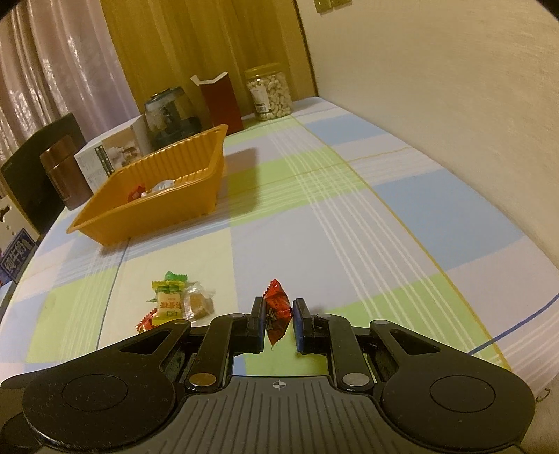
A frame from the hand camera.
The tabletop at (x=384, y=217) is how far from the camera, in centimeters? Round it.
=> 26 cm
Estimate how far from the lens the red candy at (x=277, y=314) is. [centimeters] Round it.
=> 14 cm
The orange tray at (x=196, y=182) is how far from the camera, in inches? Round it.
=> 11 in
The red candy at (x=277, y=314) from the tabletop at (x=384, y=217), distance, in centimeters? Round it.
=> 18 cm
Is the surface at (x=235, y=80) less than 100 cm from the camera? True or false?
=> true
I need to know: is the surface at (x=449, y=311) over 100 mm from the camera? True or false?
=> true
